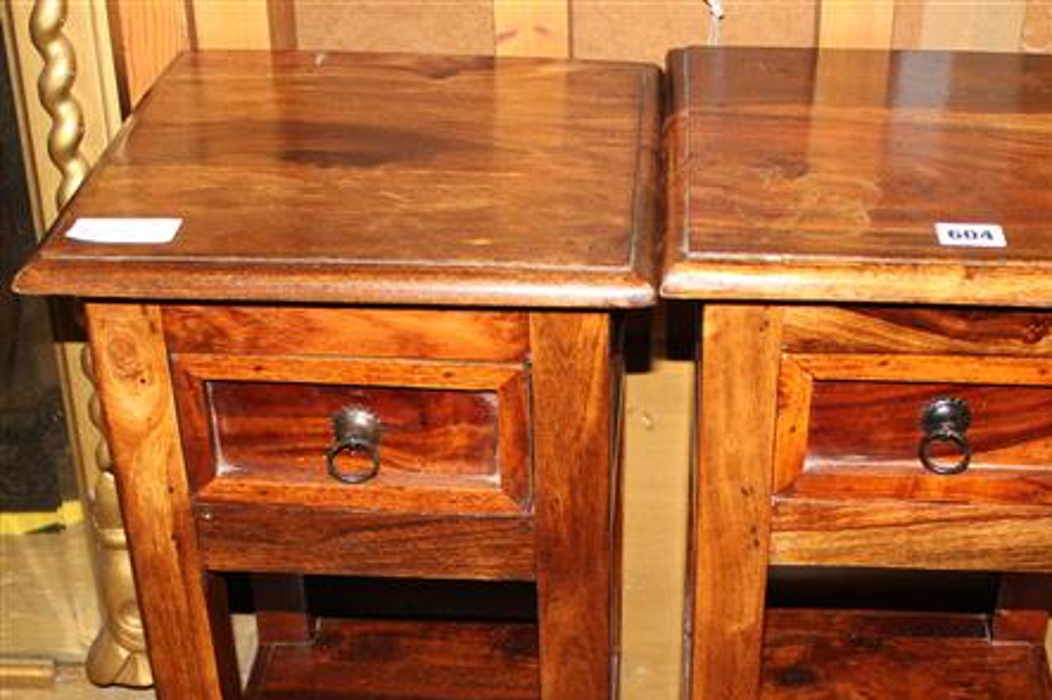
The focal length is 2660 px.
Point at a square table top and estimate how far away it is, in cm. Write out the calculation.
Location: (374, 186)
Endpoints: (70, 205), (654, 172)
Span in pixels = √((654 − 70)² + (205 − 172)²) = 585 px
True span ≈ 35.3 cm
Depth = focal length × true span / span in pixels = 2660 × 35.3 / 585 = 160.5 cm
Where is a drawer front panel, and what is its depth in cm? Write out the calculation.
Location: (331, 456)
Endpoints: (179, 414), (526, 442)
Span in pixels = √((526 − 179)² + (442 − 414)²) = 348 px
True span ≈ 20.9 cm
Depth = focal length × true span / span in pixels = 2660 × 20.9 / 348 = 159.8 cm
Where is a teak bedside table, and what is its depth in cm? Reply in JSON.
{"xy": [376, 452], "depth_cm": 160.0}
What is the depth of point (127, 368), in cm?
156.2
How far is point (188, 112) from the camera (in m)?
1.691
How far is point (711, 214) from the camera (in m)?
1.554
